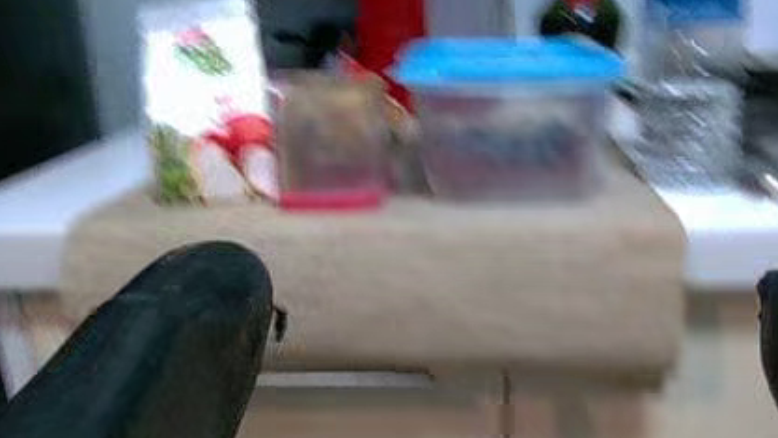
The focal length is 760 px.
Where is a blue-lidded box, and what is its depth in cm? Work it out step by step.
Location: (512, 109)
Endpoints: (418, 120), (605, 120)
Span in pixels = 605 - 418 = 187 px
True span ≈ 10.1 cm
Distance = focal length · true span / span in pixels = 760 · 10.1 / 187 = 41.0 cm
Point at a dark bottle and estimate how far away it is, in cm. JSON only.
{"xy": [586, 10], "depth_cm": 76.8}
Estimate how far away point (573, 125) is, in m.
0.409
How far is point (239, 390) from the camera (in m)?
0.091
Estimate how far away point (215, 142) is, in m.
0.414
